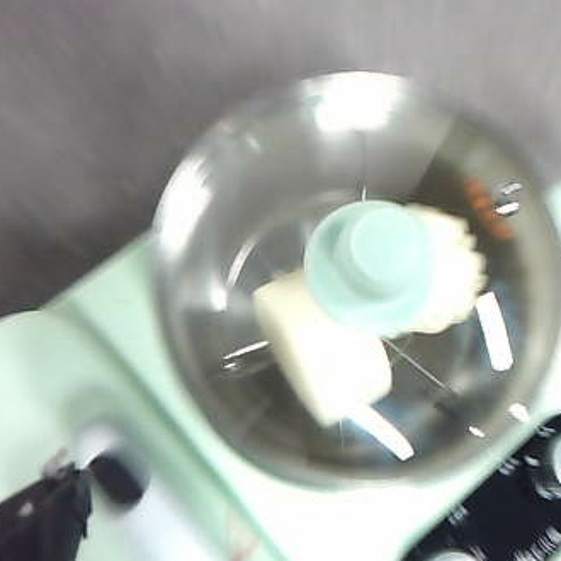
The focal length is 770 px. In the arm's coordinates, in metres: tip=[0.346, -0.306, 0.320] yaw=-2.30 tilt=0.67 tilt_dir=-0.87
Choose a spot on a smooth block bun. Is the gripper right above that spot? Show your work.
Smooth block bun: at (318, 352)
Going straight down, the gripper lands at: (315, 521)
Offset right in the picture ≈ -0.002 m
Offset up in the picture ≈ 0.060 m
Picture right, in the arm's axes = (cos(yaw), sin(yaw)) = (cos(-2.30), sin(-2.30)) = (-0.666, -0.746)
Picture up, in the arm's axes = (-sin(yaw), cos(yaw)) = (0.746, -0.666)
Move = offset right · picture right + offset up · picture up = -0.002 · (-0.666, -0.746) + 0.060 · (0.746, -0.666) = (0.046, -0.038) m
New position = tip + move = (0.346, -0.306) + (0.046, -0.038) = (0.392, -0.344) m
Distance to move = √(0.046² + (-0.038)²) = 0.060 m
Lined up (within 0.02 m)? 0.060 ≥ 0.02, so no
